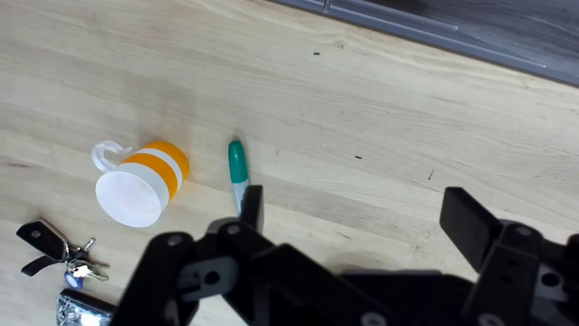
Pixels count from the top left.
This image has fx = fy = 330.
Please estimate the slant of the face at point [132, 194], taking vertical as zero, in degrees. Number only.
88
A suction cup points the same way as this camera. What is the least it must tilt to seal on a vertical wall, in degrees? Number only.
60
